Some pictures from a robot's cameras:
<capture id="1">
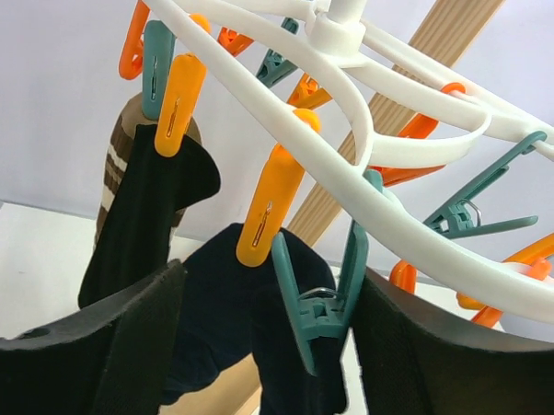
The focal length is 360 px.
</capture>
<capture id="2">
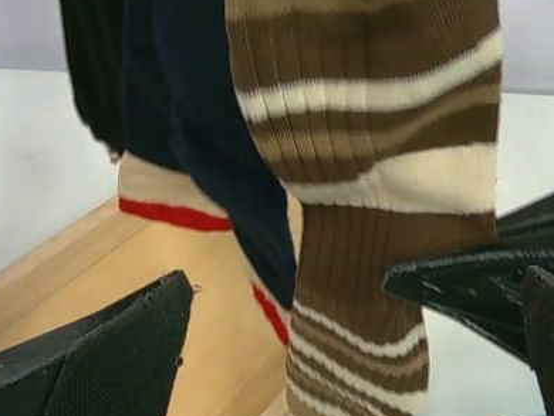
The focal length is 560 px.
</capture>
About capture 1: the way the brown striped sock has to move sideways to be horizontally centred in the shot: right.
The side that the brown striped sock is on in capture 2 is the right.
